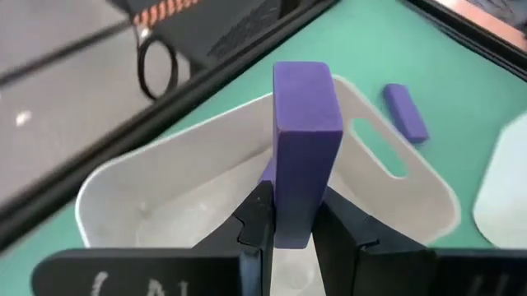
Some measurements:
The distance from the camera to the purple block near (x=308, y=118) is 6cm.
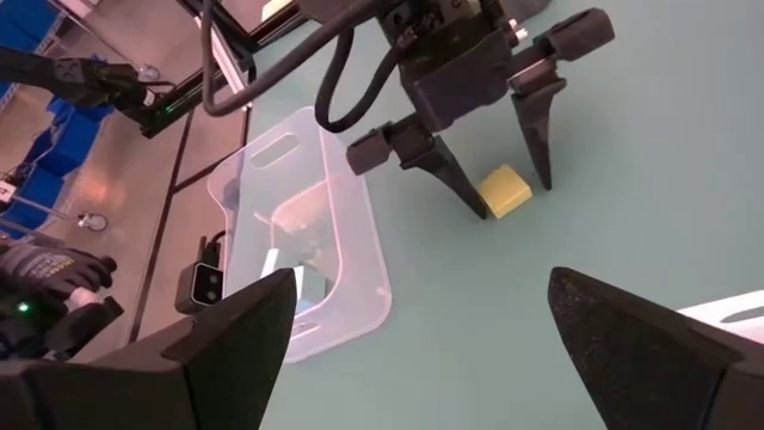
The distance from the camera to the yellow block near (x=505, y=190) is 28cm.
